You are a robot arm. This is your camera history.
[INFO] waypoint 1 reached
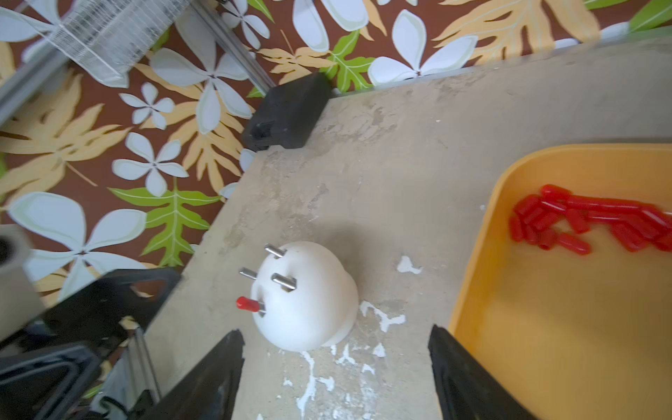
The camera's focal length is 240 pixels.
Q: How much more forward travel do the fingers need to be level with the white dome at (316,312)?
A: Ignoring sideways offset, the white dome at (316,312) is ahead of the fingertips along the gripper's axis by 103 millimetres.
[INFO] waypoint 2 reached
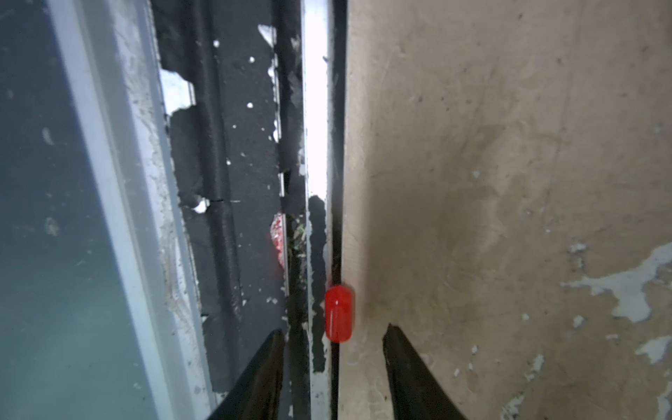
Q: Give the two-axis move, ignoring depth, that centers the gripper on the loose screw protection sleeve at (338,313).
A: The gripper is lined up with the loose screw protection sleeve at (338,313) once it moves 1 millimetre to the right and 5 millimetres up.
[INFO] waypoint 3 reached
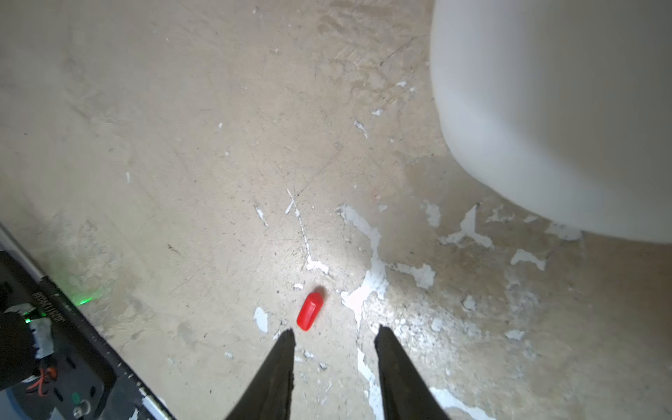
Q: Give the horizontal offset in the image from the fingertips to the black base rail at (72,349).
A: To be in line with the black base rail at (72,349), the fingertips should slide 249 millimetres to the left.
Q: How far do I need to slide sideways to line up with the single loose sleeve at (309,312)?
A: With respect to the gripper tips, the lateral displacement of the single loose sleeve at (309,312) is 17 millimetres to the left.
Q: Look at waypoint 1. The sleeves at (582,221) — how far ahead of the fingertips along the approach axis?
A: Looking down the gripper's axis, the fingertips are behind the sleeves at (582,221) by 127 millimetres.
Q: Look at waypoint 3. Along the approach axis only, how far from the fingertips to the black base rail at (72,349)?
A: The black base rail at (72,349) lies ahead of the gripper tips, along the gripper axis, by 79 millimetres.
